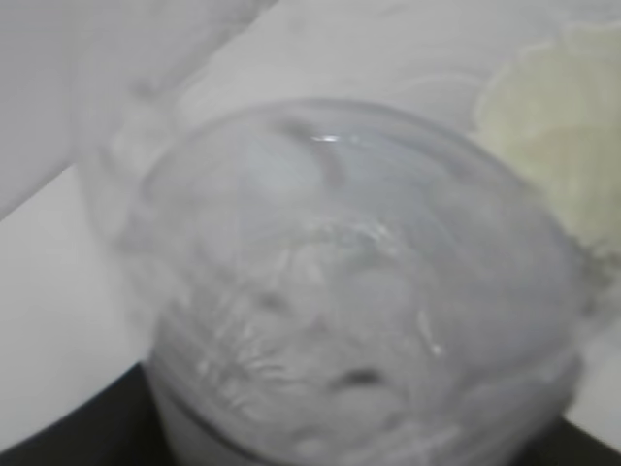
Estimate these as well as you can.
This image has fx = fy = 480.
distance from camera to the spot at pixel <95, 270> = 32.3 centimeters
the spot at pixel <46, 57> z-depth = 32.9 centimeters
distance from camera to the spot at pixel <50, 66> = 33.4 centimeters
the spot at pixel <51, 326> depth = 30.7 centimeters
